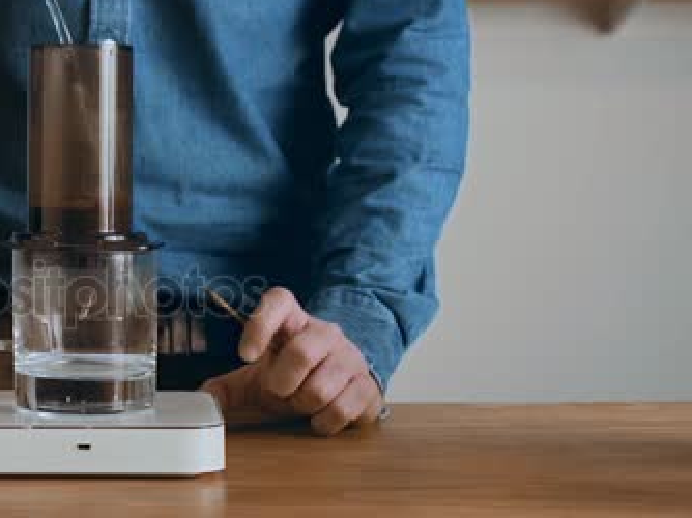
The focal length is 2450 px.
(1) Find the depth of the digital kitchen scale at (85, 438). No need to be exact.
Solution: I'd say 1.4 m.
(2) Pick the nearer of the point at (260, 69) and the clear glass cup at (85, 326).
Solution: The clear glass cup at (85, 326) is closer.
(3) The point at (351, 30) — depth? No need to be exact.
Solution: I'd say 1.8 m.
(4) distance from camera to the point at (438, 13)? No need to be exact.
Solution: I'd say 1.8 m.
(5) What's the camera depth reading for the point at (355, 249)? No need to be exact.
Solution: Maybe 1.7 m.
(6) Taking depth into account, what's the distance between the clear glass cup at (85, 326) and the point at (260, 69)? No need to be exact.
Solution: Close to 0.5 m.
